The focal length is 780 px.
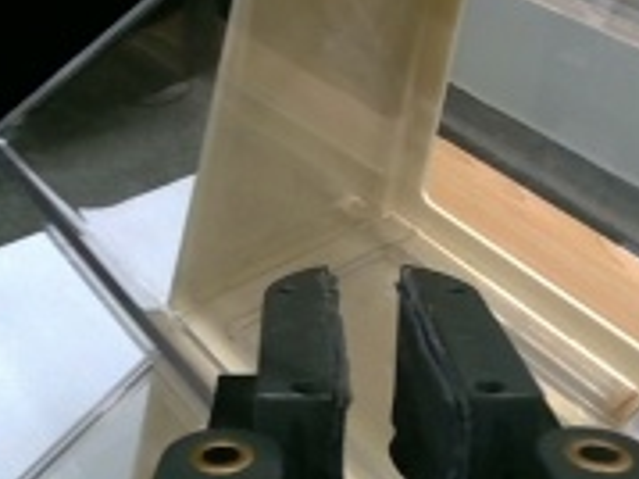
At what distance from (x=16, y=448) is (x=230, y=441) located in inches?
12.02

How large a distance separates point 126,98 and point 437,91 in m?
0.100

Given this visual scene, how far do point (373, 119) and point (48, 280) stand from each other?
0.257m

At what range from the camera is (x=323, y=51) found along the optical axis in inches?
8.28

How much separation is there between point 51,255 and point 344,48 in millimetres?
282

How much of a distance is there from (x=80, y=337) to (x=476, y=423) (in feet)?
1.152

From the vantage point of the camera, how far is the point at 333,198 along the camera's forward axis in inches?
9.52

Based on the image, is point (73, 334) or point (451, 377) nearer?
point (451, 377)

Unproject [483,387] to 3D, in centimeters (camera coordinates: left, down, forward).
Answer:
(-1.6, 1.4, 7.4)

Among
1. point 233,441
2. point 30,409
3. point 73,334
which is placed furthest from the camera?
point 73,334

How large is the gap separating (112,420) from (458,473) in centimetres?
17.8

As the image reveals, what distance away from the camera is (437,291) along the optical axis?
0.316ft

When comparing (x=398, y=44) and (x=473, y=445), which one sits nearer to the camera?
(x=473, y=445)

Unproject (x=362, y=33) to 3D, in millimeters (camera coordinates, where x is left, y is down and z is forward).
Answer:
(-12, -56, 215)

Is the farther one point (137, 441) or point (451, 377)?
point (137, 441)

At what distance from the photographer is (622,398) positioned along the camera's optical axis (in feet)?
0.728

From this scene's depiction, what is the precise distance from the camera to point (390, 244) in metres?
0.255

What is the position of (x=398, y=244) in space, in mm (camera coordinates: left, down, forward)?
(-25, 2, 255)

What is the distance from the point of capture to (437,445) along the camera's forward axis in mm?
76

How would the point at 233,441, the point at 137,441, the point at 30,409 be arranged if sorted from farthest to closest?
the point at 30,409
the point at 137,441
the point at 233,441

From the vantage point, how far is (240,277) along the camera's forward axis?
234mm

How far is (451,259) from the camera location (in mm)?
251

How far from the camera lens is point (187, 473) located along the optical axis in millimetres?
65
